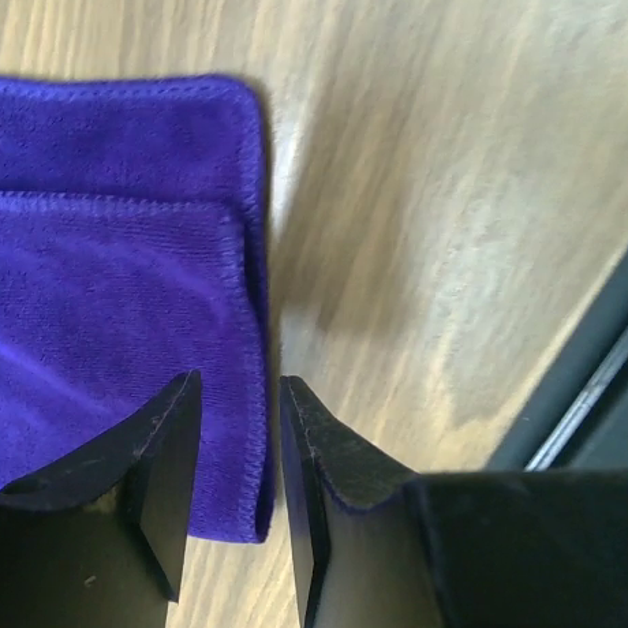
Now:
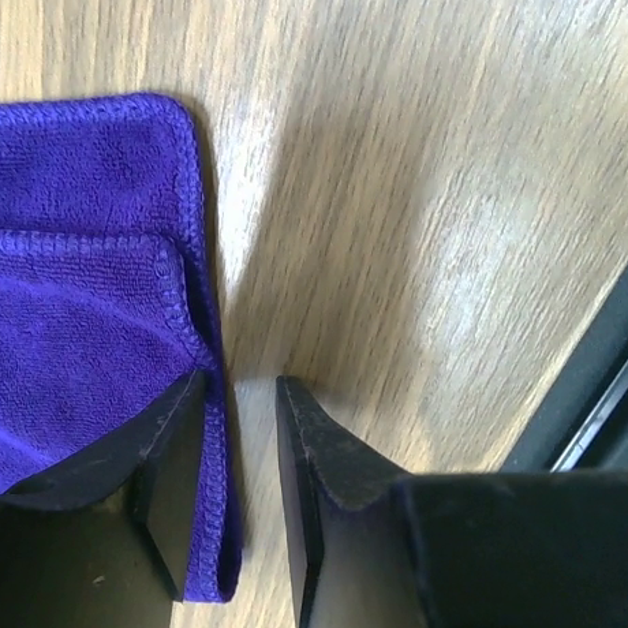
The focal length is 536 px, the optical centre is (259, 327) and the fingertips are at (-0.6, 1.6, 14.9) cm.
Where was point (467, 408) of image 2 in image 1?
[488, 365]
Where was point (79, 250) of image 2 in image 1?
[150, 212]
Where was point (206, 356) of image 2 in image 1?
[252, 316]
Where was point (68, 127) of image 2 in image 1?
[143, 103]
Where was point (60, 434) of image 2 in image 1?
[116, 386]
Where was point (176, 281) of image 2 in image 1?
[236, 243]
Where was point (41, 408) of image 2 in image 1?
[99, 362]
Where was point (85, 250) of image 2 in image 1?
[155, 212]
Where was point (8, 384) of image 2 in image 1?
[71, 338]
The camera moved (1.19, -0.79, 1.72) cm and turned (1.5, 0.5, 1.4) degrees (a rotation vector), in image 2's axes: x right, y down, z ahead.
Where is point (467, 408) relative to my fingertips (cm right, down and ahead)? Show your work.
Match in image 1: (488, 365)
Lens distortion: small
Without the rotation = (488, 365) rotated by (-1.5, -0.5, -1.4) degrees = (484, 373)
Shift in y = 373 − 408 = -35 px
Pixels from centre = 373 − 327 = 46 px
Depth = (focal length × move down − pixels from centre × move ahead) / shift = (536 × (-0.79) − 46 × 1.72) / (-35) = (-423.44 − 79.12) / (-35) = -502.56 / (-35) = 14.4 cm
Right of the camera = (x − centre x) × depth / focal length = (467 − 259) × 14.4 / 536 = 5.6 cm
Down from the camera = (y − centre y) × depth / focal length = (408 − 327) × 14.4 / 536 = 2.2 cm
From the fingertips = (right, down, depth) − fingertips = (5.6, 2.2, 14.4) − (-0.6, 1.6, 14.9) = (6.2, 0.6, -0.5) cm
If I closed now, would that point be between the fingertips? no
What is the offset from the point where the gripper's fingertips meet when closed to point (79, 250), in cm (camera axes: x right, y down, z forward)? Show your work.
Match in image 1: (150, 212)
Lens distortion: small
Without the rotation = (150, 212) rotated by (-1.5, -0.5, -1.4) degrees = (143, 229)
Shift in x = 143 − 79 = 64 px
Pixels from centre = 143 − 259 = -116 px
Depth = (focal length × move right − pixels from centre × move ahead) / shift = (536 × 1.19 − (-116) × 1.72) / 64 = (637.84 − (-199.52)) / 64 = 837.36 / 64 = 13.1 cm
Right of the camera = (x − centre x) × depth / focal length = (79 − 259) × 13.1 / 536 = -4.4 cm
Down from the camera = (y − centre y) × depth / focal length = (250 − 327) × 13.1 / 536 = -1.9 cm
From the fingertips = (right, down, depth) − fingertips = (-4.4, -1.9, 13.1) − (-0.6, 1.6, 14.9) = (-3.8, -3.5, -1.8) cm
If I closed now, would that point be between the fingertips? no
